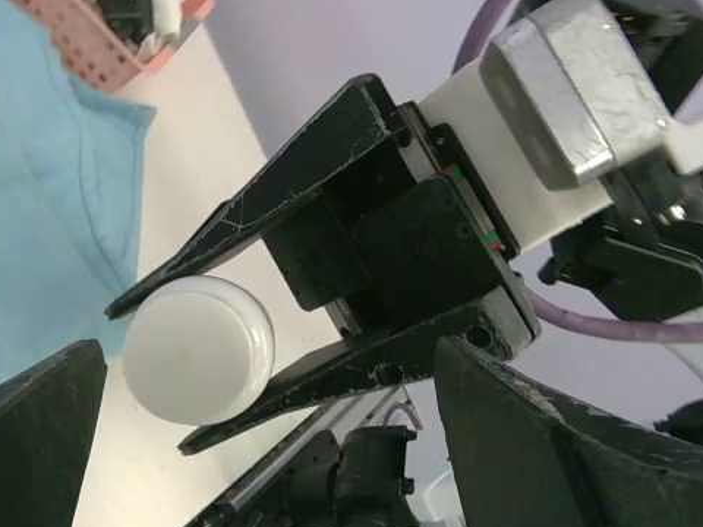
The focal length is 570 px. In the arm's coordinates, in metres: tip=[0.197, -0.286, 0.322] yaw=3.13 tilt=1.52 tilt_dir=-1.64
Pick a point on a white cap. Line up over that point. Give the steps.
White cap: at (199, 337)
Where the gripper would land: (169, 394)
Gap right in the picture ≈ -0.001 m
Gap up in the picture ≈ 0.013 m
Picture right, in the arm's axes = (cos(yaw), sin(yaw)) = (cos(3.13), sin(3.13)) = (-1.000, 0.012)
Picture up, in the arm's axes = (-sin(yaw), cos(yaw)) = (-0.012, -1.000)
Move = gap right × picture right + gap up × picture up = -0.001 × (-1.000, 0.012) + 0.013 × (-0.012, -1.000) = (0.001, -0.013) m
New position = tip + move = (0.197, -0.286) + (0.001, -0.013) = (0.198, -0.299) m
Distance to move = √(0.001² + (-0.013)²) = 0.013 m
Already lined up (within 0.02 m)? 0.013 < 0.02, so yes
